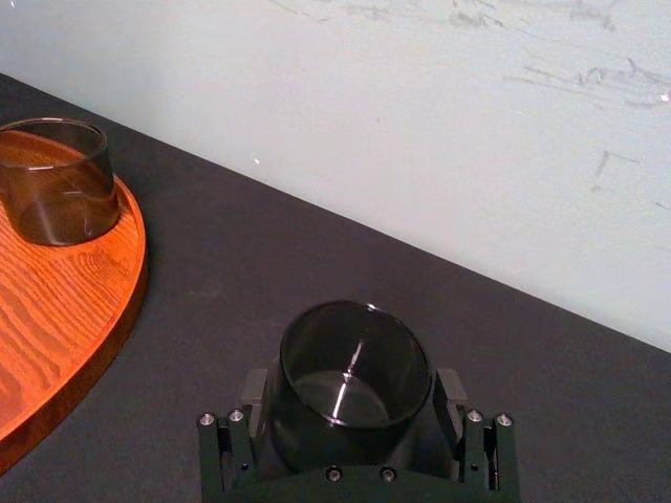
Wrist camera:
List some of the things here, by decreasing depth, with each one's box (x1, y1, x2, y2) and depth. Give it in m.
brown glass cup: [0, 118, 120, 245], 0.247 m
round wooden tray: [0, 179, 147, 474], 0.233 m

